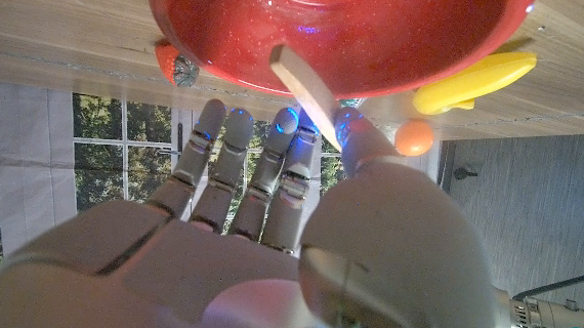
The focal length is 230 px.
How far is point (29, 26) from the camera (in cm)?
24.7
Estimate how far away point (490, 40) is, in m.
0.10
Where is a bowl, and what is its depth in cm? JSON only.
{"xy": [355, 35], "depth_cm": 17.3}
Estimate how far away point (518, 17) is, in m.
0.09
